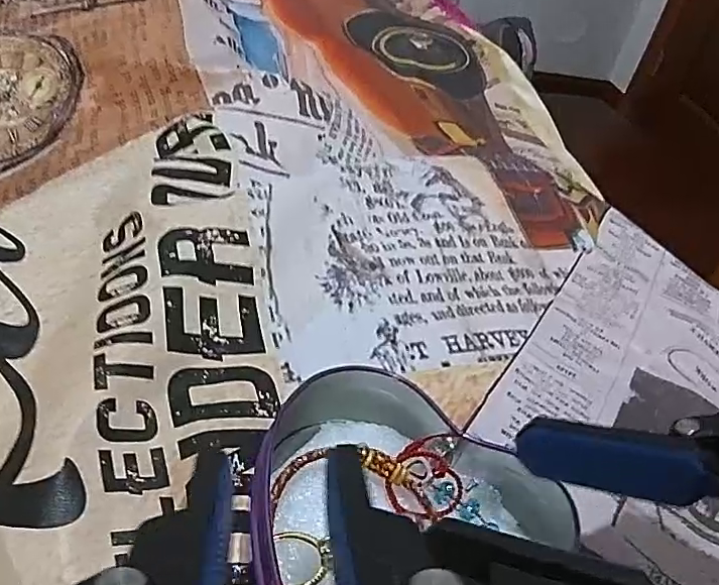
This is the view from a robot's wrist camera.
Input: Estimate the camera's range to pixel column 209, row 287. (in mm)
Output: Approximately 249 mm.
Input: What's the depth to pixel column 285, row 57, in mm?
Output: Roughly 544 mm from the viewpoint.
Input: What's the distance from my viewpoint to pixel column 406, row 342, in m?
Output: Close to 0.262 m.
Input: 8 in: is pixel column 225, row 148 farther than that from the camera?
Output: Yes
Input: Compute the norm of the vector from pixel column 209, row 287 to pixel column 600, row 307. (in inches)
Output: Estimated: 7.9 in.
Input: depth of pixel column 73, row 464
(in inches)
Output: Approximately 7.2 in.
